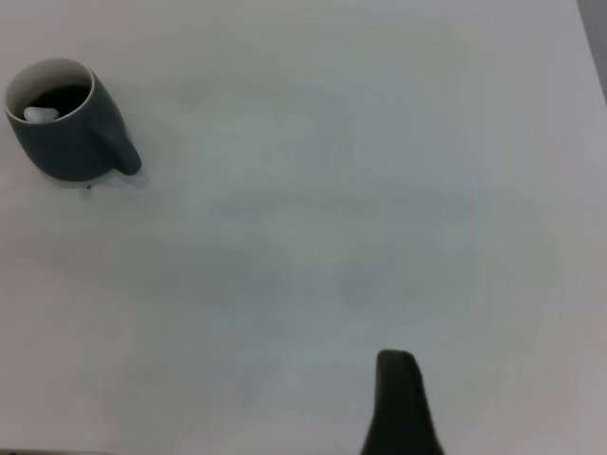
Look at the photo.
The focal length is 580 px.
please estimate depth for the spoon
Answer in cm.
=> 51.2 cm
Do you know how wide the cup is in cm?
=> 9.1 cm
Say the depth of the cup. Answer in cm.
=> 51.1 cm
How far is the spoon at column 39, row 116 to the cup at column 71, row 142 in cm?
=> 3.7 cm
